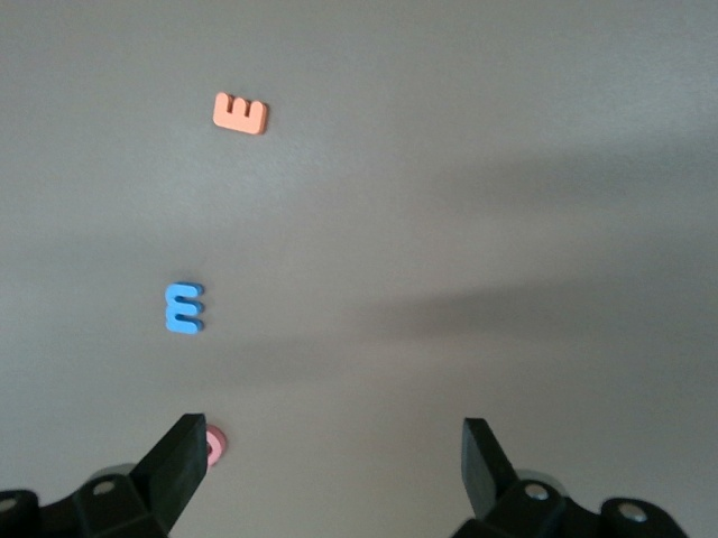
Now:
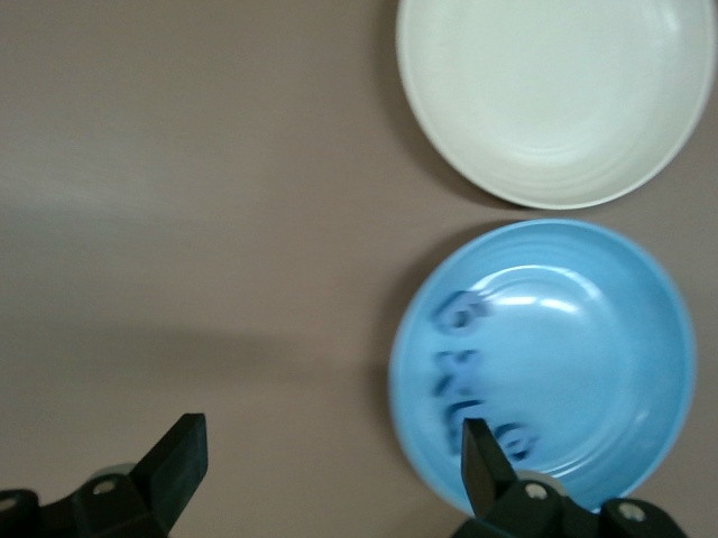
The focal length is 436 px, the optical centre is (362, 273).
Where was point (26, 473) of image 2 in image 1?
[507, 302]
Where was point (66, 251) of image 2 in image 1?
[500, 74]
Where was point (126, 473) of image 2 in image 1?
on the gripper
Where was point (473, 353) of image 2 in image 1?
out of view
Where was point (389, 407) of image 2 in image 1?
out of view
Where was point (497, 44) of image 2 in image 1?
out of view
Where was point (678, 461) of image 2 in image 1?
out of view
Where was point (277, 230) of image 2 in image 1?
out of view
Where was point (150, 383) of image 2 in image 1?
[611, 187]
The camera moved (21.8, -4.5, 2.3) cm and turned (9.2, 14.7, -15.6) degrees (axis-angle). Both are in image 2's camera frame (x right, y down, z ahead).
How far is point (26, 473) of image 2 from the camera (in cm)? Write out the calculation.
Same point in image 1: (507, 302)
Lens distortion: small
Without the rotation = (507, 302) rotated by (-9.2, -14.7, 15.6) degrees = (372, 393)
Shift in x = 372 - 26 = 346 px
Pixels from centre = 372 - 362 = 10 px
Depth = (focal length * move right - pixels from centre * move ahead) / shift = (436 * 21.8 - 10 * 2.3) / 346 = (9504.8 - 23) / 346 = 9481.8 / 346 = 27.4 cm
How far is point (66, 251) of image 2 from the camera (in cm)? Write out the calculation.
Same point in image 1: (500, 74)
Lens distortion: small
Without the rotation = (500, 74) rotated by (-9.2, -14.7, 15.6) degrees = (415, 186)
Shift in x = 415 - 66 = 349 px
Pixels from centre = 415 - 362 = 53 px
Depth = (focal length * move right - pixels from centre * move ahead) / shift = (436 * 21.8 - 53 * 2.3) / 349 = (9504.8 - 121.9) / 349 = 9382.9 / 349 = 26.9 cm
